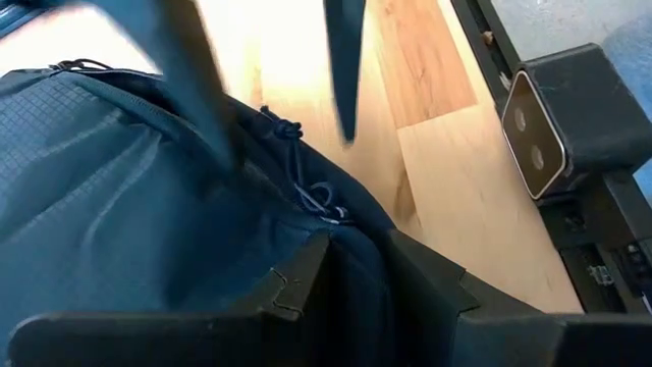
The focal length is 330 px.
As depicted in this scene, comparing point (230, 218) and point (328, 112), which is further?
point (328, 112)

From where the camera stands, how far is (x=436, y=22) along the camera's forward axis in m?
0.212

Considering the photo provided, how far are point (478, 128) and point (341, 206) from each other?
10.1 cm

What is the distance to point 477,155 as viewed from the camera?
17.0cm

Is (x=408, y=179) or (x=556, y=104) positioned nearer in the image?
(x=556, y=104)

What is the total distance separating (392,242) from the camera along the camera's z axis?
0.095 metres

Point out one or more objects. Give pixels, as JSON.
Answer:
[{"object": "knotted zip cord", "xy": [295, 162]}]

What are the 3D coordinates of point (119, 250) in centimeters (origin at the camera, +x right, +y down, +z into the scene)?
(-8.3, 2.5, 13.0)

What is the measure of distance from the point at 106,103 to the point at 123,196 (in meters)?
0.052

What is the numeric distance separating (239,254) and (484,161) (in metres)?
0.127

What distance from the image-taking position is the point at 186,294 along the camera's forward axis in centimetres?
12.2

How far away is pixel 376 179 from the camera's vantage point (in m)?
0.186

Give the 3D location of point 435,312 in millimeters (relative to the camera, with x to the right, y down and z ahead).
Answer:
(22, 26, 69)

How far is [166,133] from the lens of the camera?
0.480ft

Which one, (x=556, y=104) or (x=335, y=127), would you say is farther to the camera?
(x=335, y=127)

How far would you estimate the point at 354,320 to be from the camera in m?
0.099

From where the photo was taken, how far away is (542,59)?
0.119 metres

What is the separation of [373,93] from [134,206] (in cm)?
14.8
